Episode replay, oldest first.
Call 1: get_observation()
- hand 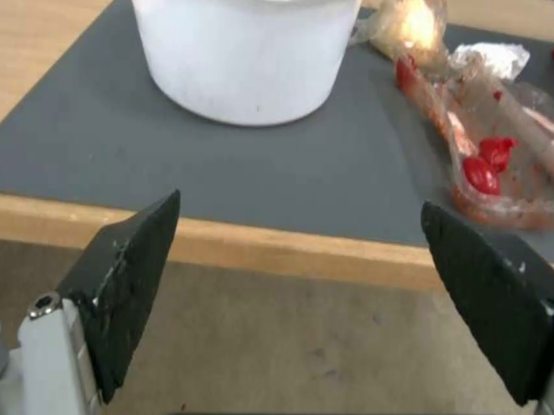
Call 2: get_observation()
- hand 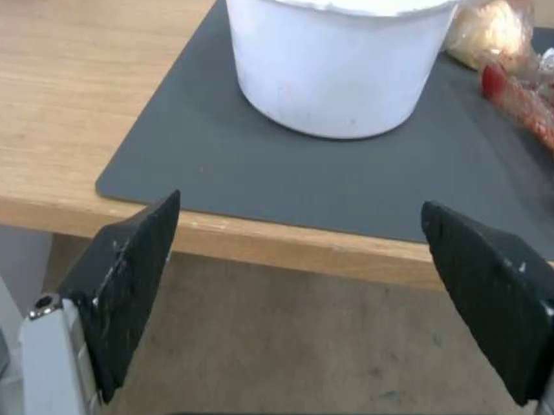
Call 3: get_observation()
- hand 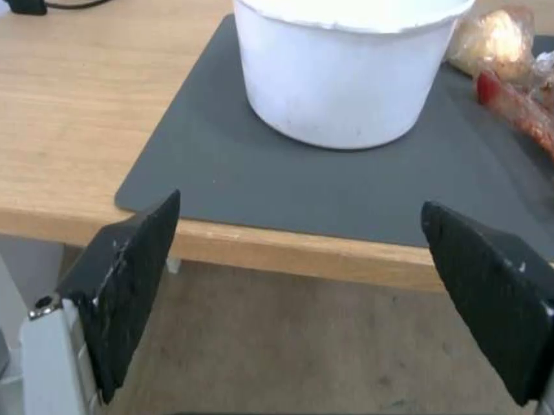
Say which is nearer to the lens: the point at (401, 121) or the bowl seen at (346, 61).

the bowl seen at (346, 61)

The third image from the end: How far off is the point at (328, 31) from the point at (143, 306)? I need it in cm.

about 20 centimetres

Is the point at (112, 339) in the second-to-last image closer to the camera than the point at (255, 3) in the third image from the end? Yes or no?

yes

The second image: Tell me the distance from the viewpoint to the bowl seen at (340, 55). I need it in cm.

about 22 centimetres

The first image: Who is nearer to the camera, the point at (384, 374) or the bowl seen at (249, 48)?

the bowl seen at (249, 48)

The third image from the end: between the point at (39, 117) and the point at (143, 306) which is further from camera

the point at (39, 117)

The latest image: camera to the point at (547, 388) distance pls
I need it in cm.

about 8 centimetres

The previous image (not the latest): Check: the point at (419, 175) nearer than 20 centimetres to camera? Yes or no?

no

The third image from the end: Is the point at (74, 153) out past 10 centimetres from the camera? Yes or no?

yes

